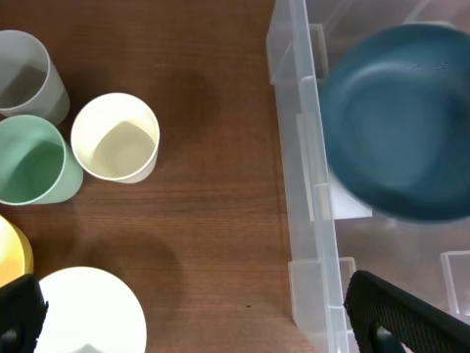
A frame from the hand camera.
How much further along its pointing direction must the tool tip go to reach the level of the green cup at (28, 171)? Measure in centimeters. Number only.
23.2
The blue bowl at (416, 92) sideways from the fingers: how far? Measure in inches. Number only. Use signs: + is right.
+10.3
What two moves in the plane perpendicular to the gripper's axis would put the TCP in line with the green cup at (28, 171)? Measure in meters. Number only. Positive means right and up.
(-0.180, -0.069)
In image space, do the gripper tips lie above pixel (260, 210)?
Nope.
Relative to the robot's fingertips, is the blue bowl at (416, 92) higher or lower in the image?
Higher.
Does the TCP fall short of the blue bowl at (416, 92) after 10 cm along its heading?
Yep.
